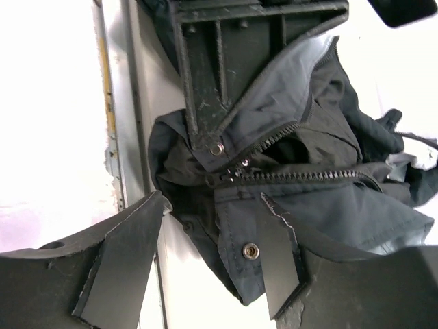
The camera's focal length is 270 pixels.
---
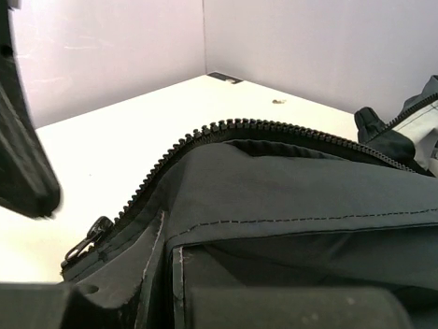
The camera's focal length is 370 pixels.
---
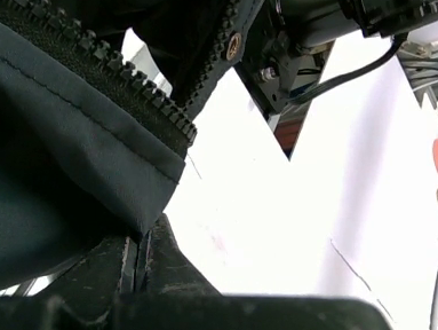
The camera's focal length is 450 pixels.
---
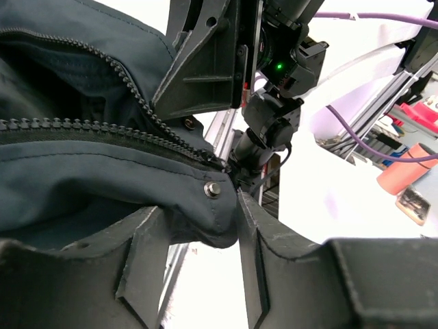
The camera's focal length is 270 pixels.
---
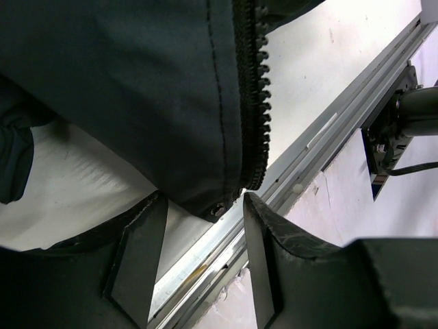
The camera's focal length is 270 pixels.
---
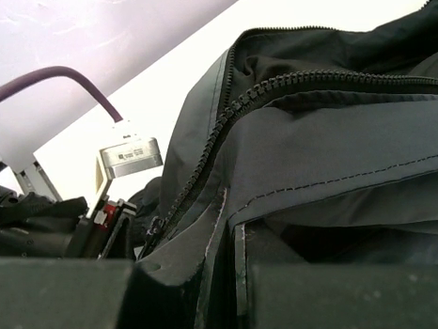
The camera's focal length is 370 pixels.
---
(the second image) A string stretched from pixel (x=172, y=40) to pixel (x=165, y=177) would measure 33.7 inches.
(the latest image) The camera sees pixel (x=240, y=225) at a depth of 4.1 inches.
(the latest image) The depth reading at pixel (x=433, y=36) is 12.8 inches.
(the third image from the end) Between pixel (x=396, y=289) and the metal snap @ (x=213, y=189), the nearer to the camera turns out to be pixel (x=396, y=289).
